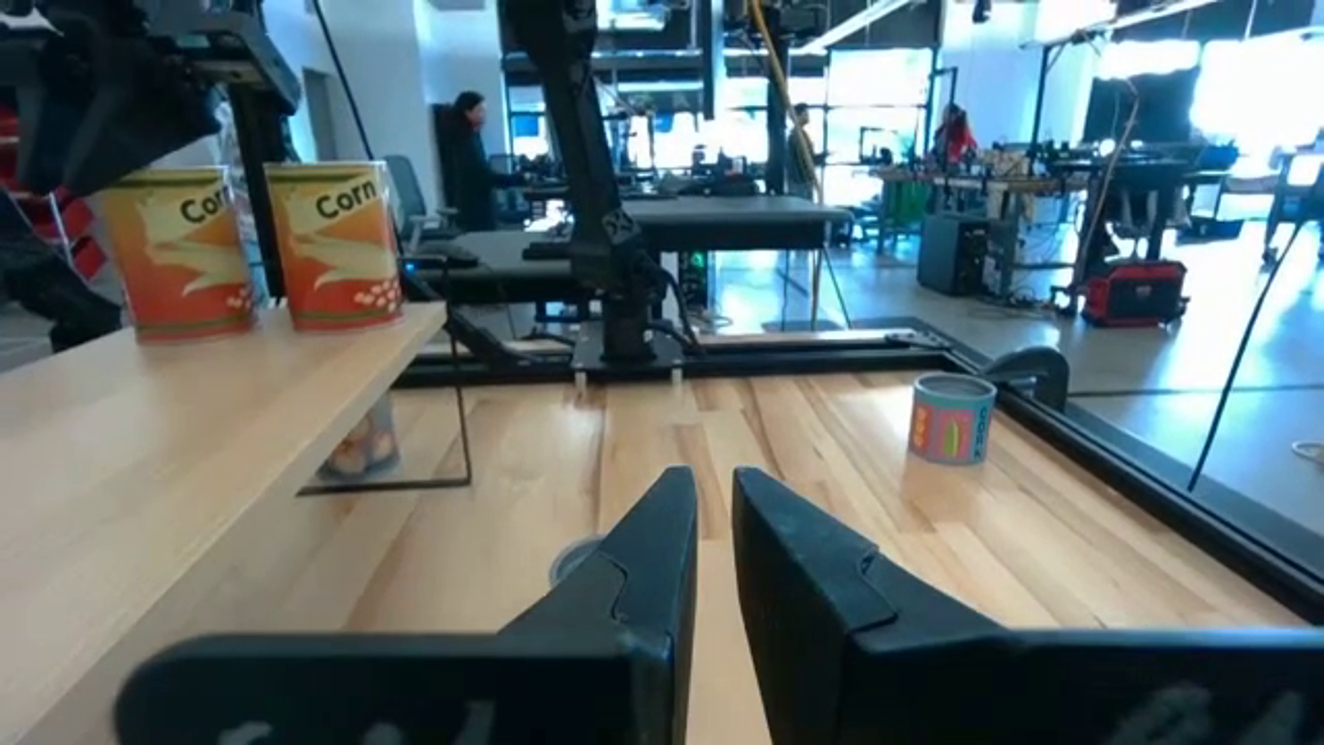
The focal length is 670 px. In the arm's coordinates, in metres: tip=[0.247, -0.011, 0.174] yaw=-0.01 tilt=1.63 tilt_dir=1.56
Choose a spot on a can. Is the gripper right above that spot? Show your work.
Can: pixel (327, 195)
Going straight down, the gripper lands: below the image
Offset right in the image ≈ -0.204 m
Offset up in the image ≈ 0.294 m
Image right, in the arm's axes = (cos(yaw), sin(yaw)) = (cos(-0.01), sin(-0.01)) = (1.000, -0.010)
Image up, in the arm's axes = (-sin(yaw), cos(yaw)) = (0.010, 1.000)
Move = offset right × image right + offset up × image up = -0.204 × (1.000, -0.010) + 0.294 × (0.010, 1.000) = (-0.201, 0.296) m
Goal = tip + move = (0.247, -0.011) + (-0.201, 0.296) = (0.046, 0.285) m
Distance to move = √((-0.201)² + 0.296²) = 0.358 m
Lined up (within 0.02 m)? 0.358 ≥ 0.02, so no
